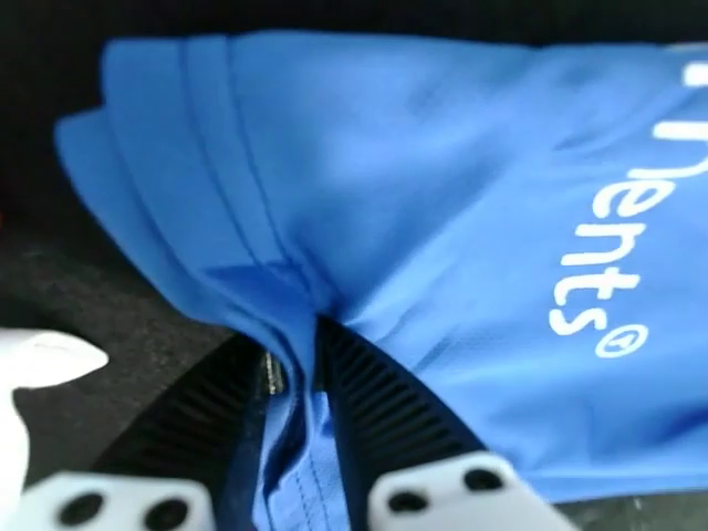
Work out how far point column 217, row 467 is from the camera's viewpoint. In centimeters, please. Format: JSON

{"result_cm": 8.1}

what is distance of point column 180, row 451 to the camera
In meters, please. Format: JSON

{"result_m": 0.083}

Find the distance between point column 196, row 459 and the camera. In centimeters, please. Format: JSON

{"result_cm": 8.2}

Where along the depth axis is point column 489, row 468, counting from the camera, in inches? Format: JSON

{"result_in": 3.1}

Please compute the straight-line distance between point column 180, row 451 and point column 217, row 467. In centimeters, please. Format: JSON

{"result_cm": 0.7}

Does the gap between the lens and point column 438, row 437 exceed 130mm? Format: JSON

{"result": false}

